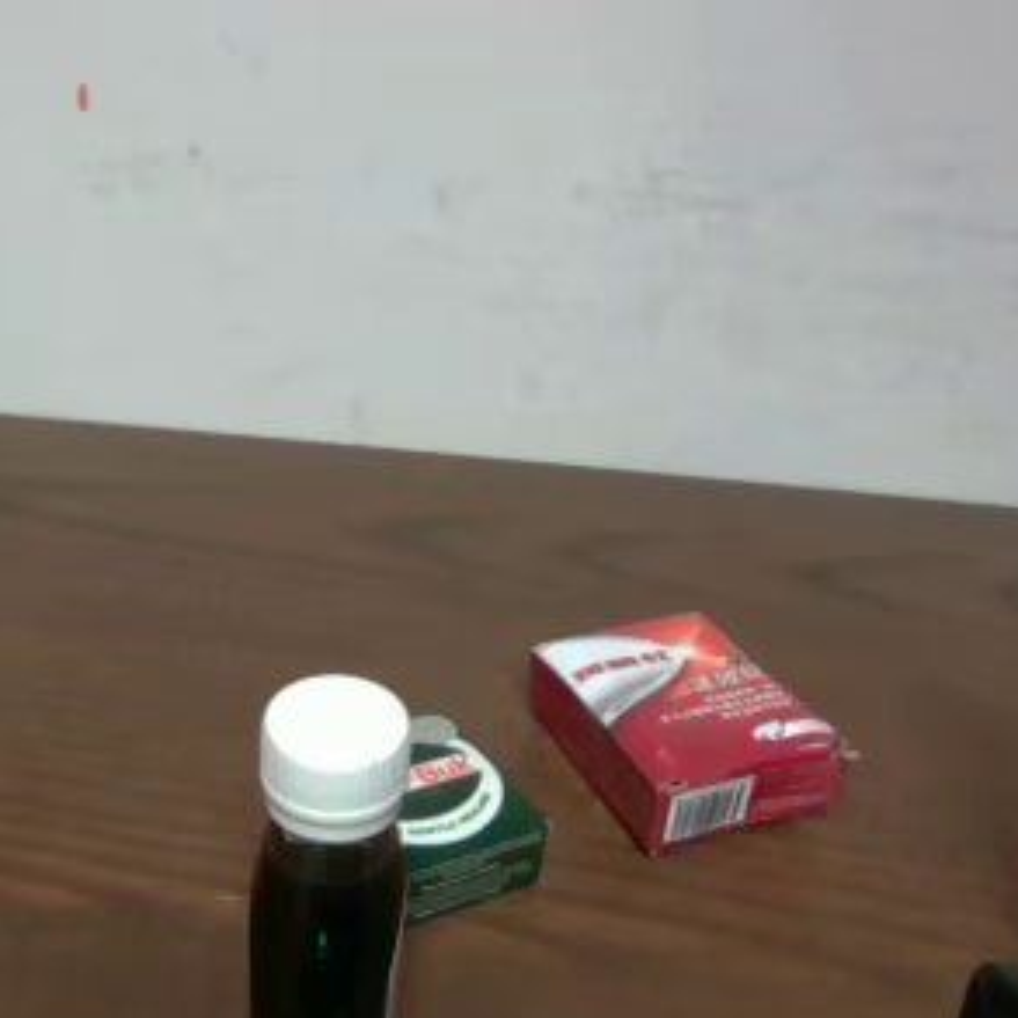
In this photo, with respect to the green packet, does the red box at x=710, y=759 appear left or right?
right
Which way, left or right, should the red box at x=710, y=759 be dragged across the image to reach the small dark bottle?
left
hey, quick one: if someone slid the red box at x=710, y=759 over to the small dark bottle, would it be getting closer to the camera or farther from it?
closer
